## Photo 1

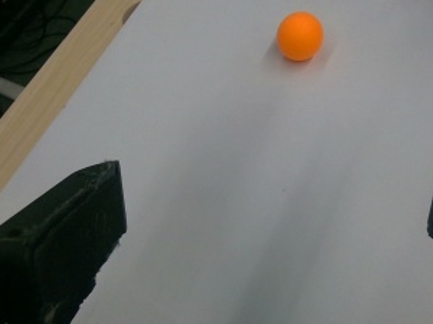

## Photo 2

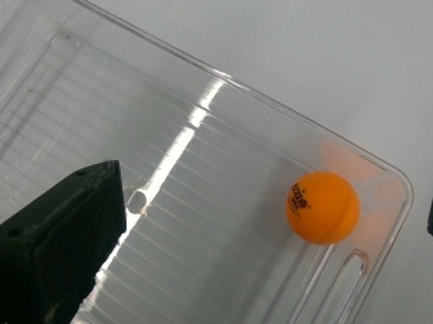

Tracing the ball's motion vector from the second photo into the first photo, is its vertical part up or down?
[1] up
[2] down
[1]
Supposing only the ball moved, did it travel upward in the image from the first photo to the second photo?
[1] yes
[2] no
[2]
